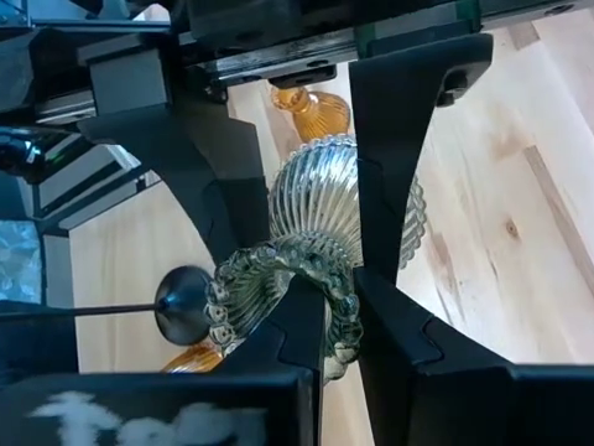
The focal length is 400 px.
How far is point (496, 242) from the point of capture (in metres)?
0.372

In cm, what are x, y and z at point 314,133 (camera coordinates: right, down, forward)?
(2.1, -10.3, 45.9)

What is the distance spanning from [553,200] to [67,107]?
38.2 cm

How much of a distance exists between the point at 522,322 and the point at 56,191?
2.472 ft

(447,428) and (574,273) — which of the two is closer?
(447,428)

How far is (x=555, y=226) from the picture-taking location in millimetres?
351

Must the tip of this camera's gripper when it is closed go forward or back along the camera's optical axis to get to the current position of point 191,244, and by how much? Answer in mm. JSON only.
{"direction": "forward", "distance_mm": 253}

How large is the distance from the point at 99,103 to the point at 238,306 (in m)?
0.064

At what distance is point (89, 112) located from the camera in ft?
0.404

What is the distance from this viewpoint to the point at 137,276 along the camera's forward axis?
390 mm

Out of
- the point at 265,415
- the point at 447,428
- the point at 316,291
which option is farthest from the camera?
the point at 316,291

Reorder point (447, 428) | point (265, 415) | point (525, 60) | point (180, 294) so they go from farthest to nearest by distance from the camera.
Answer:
point (525, 60) → point (180, 294) → point (447, 428) → point (265, 415)

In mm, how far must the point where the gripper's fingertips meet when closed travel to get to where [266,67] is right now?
67

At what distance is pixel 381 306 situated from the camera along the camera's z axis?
8.1 cm

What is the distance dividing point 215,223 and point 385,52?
63mm

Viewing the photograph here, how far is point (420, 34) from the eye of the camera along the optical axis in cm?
9.0

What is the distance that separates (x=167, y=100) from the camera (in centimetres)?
10.1

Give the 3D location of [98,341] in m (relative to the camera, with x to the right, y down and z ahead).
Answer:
(-0.200, 0.119, 0.406)

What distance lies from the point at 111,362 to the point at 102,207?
158 millimetres

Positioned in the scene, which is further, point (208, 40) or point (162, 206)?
point (162, 206)

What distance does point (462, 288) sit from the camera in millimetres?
381

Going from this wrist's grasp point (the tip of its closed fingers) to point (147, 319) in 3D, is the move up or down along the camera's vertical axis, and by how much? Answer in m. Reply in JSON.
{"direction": "down", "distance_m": 0.072}

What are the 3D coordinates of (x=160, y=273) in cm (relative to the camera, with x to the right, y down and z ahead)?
(-12.7, 4.7, 37.6)

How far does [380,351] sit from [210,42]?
8.4 cm

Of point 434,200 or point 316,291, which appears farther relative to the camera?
point 434,200

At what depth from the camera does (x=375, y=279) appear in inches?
3.76

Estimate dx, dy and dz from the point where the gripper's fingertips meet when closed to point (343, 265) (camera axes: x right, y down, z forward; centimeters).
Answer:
(-0.1, -0.7, -0.6)
